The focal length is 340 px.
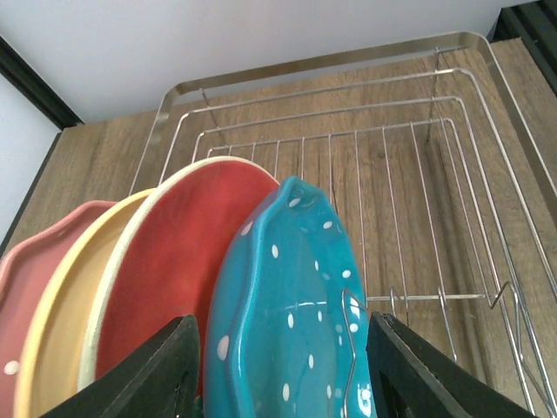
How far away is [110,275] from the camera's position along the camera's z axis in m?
0.11

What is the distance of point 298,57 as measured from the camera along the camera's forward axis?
1.721 ft

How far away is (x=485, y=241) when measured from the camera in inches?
12.00

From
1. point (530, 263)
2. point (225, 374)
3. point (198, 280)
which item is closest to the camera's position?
point (225, 374)

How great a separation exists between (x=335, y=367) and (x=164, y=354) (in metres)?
0.18

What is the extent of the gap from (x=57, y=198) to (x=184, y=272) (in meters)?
0.44

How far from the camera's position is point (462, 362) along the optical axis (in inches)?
10.39

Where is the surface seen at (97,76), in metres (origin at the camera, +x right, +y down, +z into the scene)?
(-0.307, -0.226, 0.563)

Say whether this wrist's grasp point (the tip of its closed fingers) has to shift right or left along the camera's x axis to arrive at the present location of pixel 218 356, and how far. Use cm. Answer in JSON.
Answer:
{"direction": "left", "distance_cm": 2.2}

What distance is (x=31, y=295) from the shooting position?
17.4cm

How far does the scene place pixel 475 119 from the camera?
381 mm

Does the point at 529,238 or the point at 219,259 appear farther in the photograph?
the point at 529,238

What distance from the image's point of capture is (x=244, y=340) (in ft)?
0.37

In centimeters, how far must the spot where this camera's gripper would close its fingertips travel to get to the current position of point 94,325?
5.7

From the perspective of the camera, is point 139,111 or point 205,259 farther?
point 139,111

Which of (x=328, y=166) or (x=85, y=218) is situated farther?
(x=328, y=166)

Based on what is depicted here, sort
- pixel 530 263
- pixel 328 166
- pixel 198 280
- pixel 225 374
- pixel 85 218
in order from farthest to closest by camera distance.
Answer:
pixel 328 166
pixel 530 263
pixel 85 218
pixel 198 280
pixel 225 374

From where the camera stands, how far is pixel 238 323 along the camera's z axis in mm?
113

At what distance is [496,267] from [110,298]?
12.06 inches

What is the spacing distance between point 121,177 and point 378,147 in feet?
1.15

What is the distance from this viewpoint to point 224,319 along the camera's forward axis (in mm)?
119

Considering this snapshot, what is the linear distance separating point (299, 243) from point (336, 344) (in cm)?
8.5

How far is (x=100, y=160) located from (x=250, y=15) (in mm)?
305

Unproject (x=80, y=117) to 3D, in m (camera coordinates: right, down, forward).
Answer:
(-0.380, -0.179, 0.637)

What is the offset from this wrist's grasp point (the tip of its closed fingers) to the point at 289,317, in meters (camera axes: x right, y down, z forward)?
(0.003, 0.020, 0.080)

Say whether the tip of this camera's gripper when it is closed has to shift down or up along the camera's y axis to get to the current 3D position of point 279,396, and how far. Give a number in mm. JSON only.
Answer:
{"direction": "down", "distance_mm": 46}

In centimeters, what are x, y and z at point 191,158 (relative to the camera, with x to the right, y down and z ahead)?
(-12.2, -7.3, 46.1)
